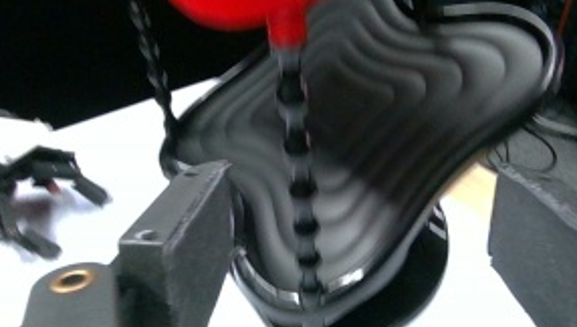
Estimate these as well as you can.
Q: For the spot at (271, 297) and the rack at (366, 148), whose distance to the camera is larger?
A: rack at (366, 148)
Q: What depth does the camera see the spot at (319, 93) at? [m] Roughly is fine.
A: 0.39
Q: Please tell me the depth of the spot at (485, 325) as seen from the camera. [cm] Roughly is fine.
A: 37
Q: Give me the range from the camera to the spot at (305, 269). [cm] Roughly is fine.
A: 26
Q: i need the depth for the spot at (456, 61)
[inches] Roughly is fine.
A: 13
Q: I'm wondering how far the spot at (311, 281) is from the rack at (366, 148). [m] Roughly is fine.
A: 0.12
